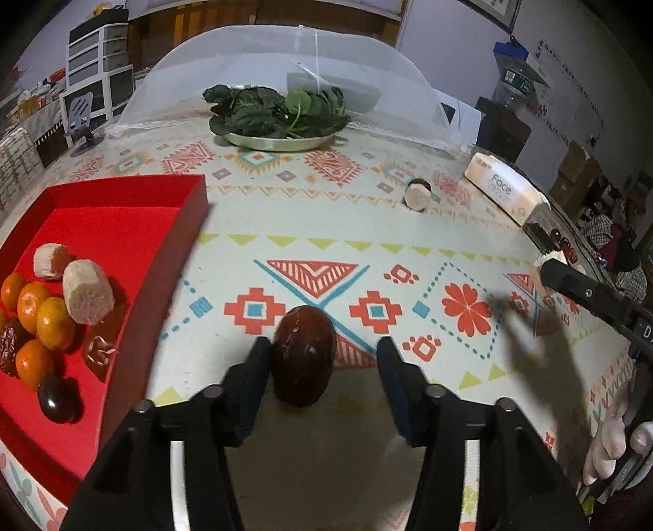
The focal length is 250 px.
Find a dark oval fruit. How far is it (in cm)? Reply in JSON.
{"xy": [302, 356], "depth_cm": 10.7}
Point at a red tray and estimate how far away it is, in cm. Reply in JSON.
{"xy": [139, 225], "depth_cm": 16.7}
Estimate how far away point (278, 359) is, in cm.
11.0
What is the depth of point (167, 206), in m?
0.184
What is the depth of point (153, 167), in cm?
22.9
